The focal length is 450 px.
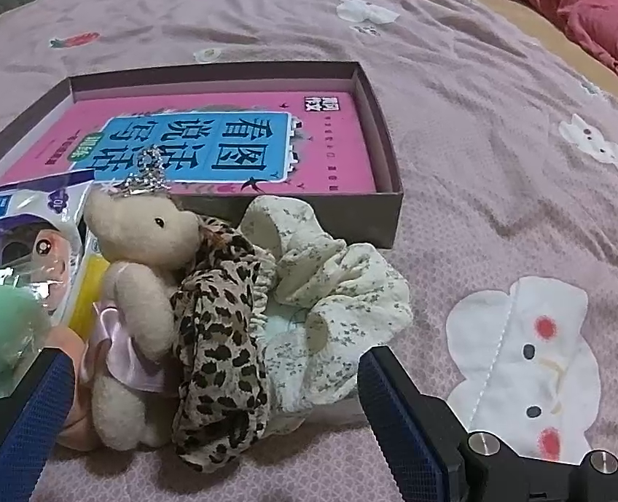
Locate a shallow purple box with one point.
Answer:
[381, 187]

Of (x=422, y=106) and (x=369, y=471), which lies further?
(x=422, y=106)

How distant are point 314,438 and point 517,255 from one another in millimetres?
172

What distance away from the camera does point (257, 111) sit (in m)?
0.38

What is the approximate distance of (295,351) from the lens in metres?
0.17

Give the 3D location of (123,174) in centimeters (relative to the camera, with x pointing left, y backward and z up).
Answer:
(13.2, -30.2, 5.5)

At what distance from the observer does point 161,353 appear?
0.488ft

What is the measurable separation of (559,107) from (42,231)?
489mm

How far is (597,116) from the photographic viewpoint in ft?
1.36

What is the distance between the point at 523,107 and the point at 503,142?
9.6cm

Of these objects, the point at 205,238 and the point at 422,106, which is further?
the point at 422,106

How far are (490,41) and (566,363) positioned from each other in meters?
0.50

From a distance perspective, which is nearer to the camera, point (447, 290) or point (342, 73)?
point (447, 290)

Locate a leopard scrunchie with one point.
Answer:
[219,355]

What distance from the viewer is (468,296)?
0.23 meters

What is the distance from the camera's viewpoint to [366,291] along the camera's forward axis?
184 mm

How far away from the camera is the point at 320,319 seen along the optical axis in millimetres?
168

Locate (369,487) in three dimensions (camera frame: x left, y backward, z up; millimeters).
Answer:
(-27, -161, -93)

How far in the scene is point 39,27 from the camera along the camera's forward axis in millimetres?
588

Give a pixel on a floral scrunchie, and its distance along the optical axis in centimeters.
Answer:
[337, 310], 17.0 centimeters
